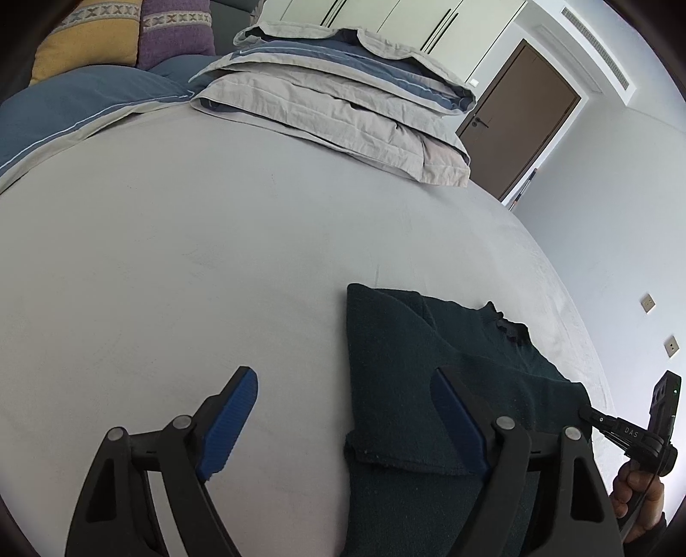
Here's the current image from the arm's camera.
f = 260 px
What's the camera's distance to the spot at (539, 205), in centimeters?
Seen from the camera, the spot at (539, 205) lies at a depth of 192.2 cm.

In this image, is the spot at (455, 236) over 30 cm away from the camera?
yep

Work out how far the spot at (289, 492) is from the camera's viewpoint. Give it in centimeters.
In this image, the depth of the spot at (289, 492) is roughly 12.3 cm.

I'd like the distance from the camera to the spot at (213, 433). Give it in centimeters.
Along the camera's viewing axis, the spot at (213, 433) is 6.9 cm out.

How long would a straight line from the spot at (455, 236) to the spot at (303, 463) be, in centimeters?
The actual distance between the spot at (455, 236) and the spot at (303, 463) is close to 48.8 cm.

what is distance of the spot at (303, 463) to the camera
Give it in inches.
From the viewpoint of this photo, the spot at (303, 463) is 5.5 in away.

